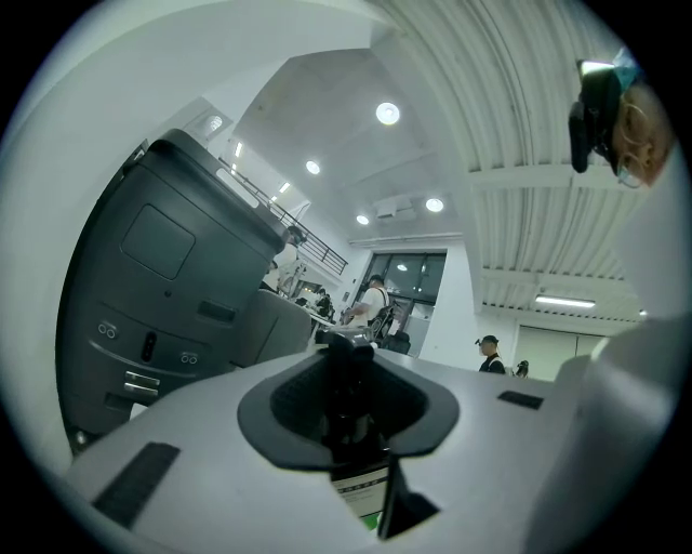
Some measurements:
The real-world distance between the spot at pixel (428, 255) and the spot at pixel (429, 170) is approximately 278 cm.
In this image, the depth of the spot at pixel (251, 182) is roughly 451 cm.
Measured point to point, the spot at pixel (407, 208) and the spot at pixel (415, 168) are 134 cm apart.
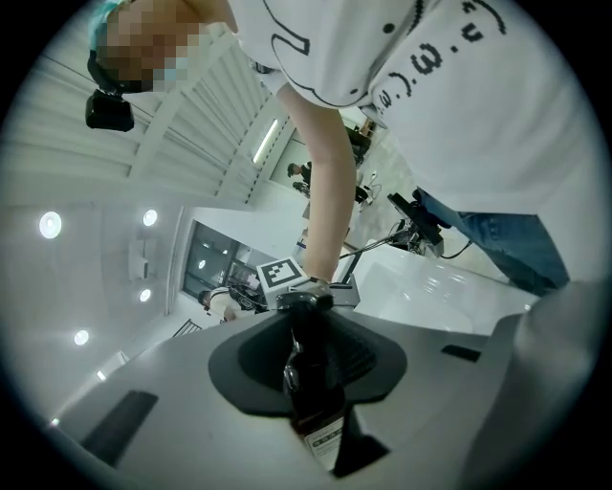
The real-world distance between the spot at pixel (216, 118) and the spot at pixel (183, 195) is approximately 127 cm.
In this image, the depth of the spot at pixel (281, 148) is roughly 402 cm.
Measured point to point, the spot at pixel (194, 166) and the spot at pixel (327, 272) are 247 cm apart.
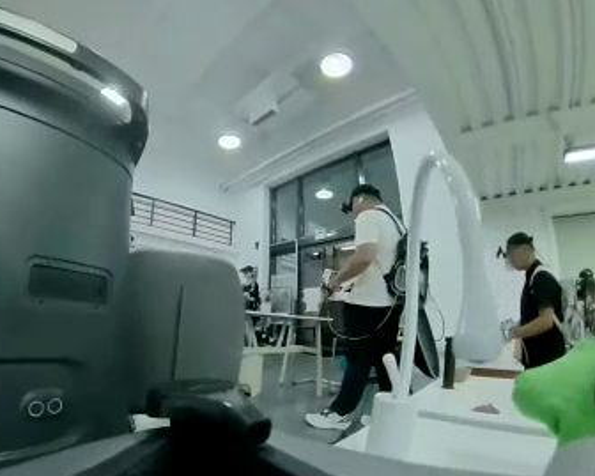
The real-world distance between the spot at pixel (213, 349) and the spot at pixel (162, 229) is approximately 544 cm.
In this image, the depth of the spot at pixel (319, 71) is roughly 455 cm.
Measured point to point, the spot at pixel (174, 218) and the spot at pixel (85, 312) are 589 cm apart.
